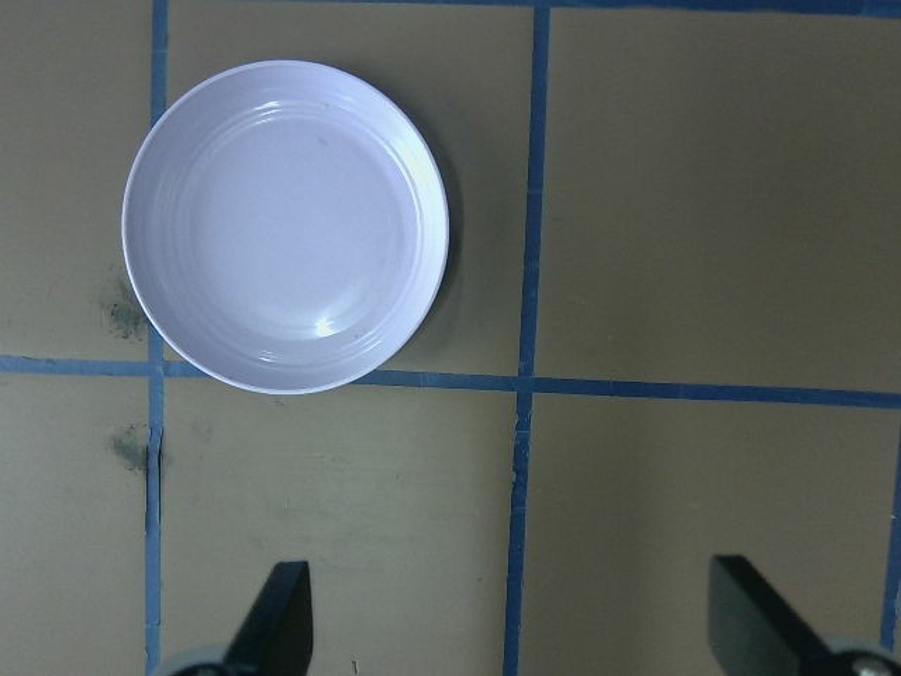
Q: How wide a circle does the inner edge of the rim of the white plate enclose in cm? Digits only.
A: 19.1
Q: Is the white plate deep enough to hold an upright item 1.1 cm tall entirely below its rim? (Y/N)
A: Y.
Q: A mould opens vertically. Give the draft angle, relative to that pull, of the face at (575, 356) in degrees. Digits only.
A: 90
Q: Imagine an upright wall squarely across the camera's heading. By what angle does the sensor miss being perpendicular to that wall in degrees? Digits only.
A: 5
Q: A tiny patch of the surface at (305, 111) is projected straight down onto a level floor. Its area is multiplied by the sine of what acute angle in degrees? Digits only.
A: 68
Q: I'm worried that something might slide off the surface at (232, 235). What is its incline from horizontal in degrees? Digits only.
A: 3
